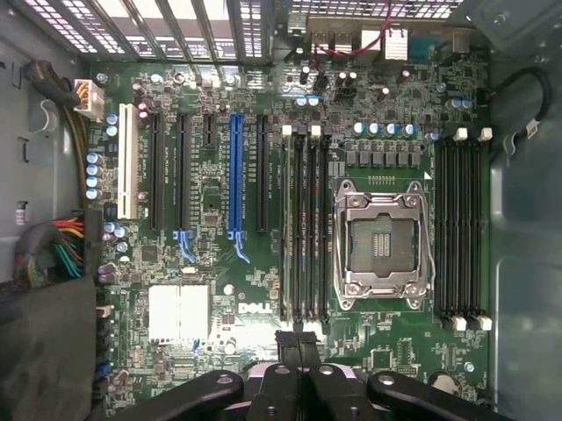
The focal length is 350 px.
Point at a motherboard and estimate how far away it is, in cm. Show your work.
Position in the image: (285, 196)
Endpoints: (104, 238), (487, 226)
Apparent size = sqrt((487 - 104)**2 + (238 - 226)**2) = 383 px
Actual size ~ 30.5 cm
Depth = focal length * actual size / apparent size = 350 * 30.5 / 383 = 27.9 cm
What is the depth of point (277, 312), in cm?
27.6
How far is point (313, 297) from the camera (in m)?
0.275
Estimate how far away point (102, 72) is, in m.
0.272
